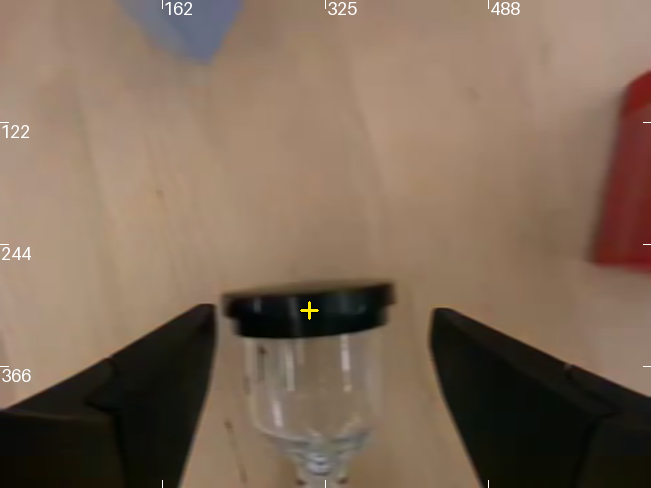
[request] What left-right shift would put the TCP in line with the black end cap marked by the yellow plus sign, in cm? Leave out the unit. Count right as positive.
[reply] -0.4
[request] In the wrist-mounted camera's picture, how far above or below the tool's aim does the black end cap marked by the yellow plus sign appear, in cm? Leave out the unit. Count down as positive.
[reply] -0.9
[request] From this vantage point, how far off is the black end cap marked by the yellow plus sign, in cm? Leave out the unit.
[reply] 9.7
